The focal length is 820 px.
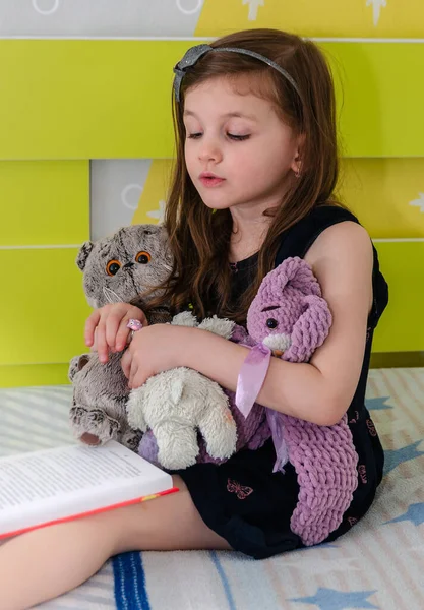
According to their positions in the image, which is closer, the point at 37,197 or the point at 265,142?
the point at 265,142

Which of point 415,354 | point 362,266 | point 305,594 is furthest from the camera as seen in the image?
point 415,354

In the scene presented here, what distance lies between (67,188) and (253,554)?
1.02 m

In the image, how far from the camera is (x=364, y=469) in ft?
3.82

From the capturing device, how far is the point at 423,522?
1130mm

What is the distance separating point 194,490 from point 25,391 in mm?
753

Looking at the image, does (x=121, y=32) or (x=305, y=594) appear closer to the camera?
(x=305, y=594)

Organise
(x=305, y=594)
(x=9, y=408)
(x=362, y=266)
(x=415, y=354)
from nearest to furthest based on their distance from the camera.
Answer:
(x=305, y=594) → (x=362, y=266) → (x=9, y=408) → (x=415, y=354)

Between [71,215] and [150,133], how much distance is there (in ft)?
0.81

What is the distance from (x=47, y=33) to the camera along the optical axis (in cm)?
172

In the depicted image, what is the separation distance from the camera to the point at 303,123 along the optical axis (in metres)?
1.22

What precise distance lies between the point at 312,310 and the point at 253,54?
399 mm

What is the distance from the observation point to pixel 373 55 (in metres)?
1.78

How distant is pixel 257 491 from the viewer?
3.58ft

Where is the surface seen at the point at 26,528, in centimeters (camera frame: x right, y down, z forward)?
(-21, 25, 93)

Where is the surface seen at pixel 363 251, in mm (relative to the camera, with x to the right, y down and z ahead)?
(208, -73, 1133)

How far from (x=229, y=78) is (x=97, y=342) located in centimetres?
42

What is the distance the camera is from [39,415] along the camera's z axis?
5.22 feet

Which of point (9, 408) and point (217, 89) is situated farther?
point (9, 408)

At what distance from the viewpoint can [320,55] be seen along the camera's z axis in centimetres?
126

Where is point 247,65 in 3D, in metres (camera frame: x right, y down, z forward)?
(0.05, -0.34, 1.18)

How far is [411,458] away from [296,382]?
412 millimetres

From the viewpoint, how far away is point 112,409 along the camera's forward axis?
3.81 ft
